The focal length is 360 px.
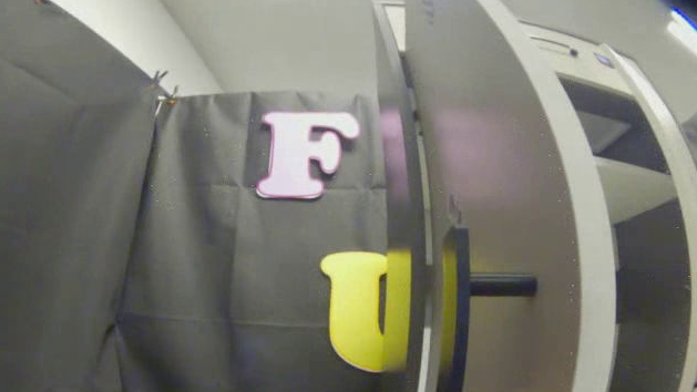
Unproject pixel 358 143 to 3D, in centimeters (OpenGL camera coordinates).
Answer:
(3.5, 18.0, -106.3)

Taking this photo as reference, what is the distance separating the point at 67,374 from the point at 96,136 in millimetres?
711

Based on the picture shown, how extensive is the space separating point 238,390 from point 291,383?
0.135 metres

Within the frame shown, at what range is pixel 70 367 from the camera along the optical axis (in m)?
0.517

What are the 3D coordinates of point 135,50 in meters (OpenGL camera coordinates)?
(-0.924, 0.879, -1.372)

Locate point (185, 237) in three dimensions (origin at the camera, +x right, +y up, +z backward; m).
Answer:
(-0.429, -0.115, -0.861)

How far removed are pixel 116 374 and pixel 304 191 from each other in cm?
77.0

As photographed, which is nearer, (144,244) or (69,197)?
(69,197)

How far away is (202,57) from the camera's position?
2267 millimetres

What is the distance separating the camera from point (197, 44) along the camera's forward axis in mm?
2179

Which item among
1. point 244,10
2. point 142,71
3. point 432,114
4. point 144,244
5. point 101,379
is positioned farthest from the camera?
point 244,10

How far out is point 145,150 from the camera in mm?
990

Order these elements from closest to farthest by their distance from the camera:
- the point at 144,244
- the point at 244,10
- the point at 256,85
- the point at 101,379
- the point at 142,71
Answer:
the point at 101,379, the point at 144,244, the point at 142,71, the point at 244,10, the point at 256,85

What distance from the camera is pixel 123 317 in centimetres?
72.3

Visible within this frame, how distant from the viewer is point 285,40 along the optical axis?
87.41 inches

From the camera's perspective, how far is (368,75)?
2.633 meters

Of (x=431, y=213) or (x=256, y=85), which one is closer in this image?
(x=431, y=213)

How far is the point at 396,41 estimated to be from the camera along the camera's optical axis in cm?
48.5

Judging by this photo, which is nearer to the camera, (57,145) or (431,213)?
(431,213)

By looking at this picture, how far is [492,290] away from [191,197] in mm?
935

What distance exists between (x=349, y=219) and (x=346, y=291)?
22.2 cm

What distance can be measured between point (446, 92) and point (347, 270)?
0.628 m

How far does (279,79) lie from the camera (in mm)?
2682
